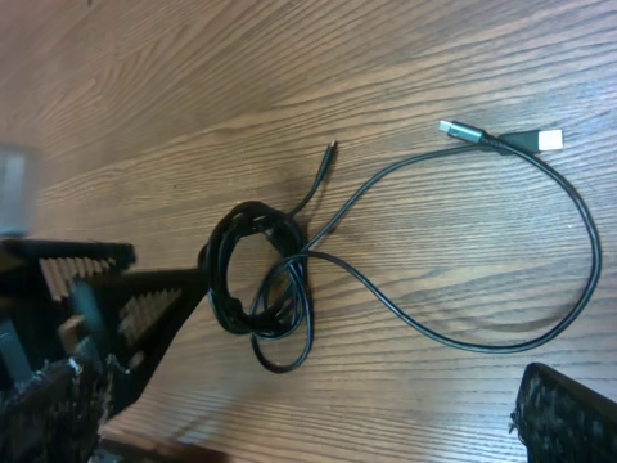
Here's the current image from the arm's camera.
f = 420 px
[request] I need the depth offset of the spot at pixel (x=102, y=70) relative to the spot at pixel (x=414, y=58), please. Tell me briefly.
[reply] Roughly 23.3 cm farther from the camera.
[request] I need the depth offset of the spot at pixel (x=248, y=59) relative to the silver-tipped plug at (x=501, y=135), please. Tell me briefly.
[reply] Roughly 12.4 cm farther from the camera.
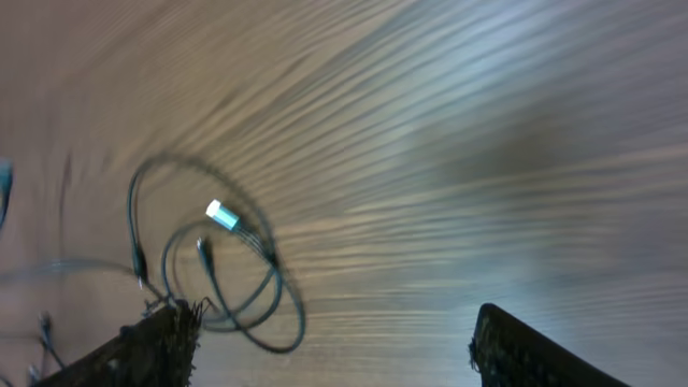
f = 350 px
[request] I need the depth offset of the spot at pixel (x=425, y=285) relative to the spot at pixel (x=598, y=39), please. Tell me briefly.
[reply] Roughly 7.6 cm farther from the camera.
